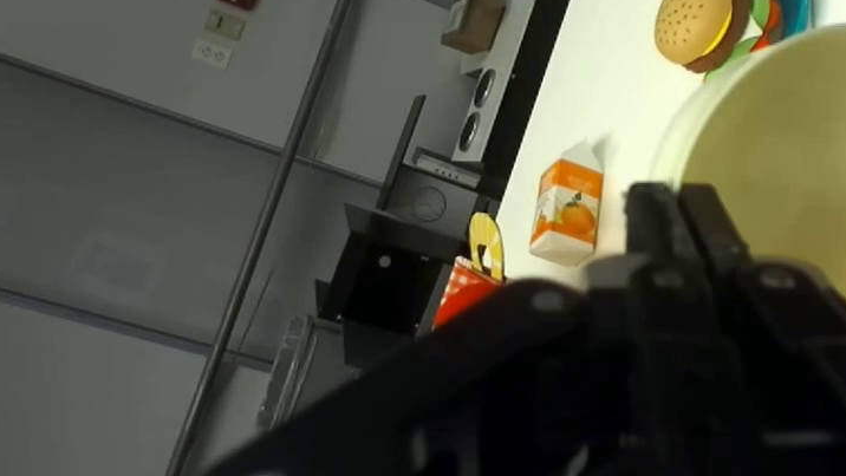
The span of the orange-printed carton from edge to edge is 52 mm.
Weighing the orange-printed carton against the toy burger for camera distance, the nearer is the toy burger.
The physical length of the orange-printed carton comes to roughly 98 mm.
